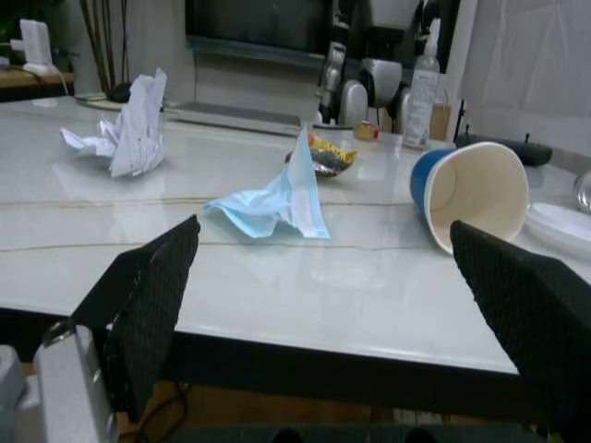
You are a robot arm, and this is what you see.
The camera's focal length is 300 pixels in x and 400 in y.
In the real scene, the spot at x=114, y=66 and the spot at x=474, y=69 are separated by 2734 mm, point to point.
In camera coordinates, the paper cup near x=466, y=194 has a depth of 291 mm.
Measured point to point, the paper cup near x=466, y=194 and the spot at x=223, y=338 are 251 mm apart.
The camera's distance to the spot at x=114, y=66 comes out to 2420 mm.
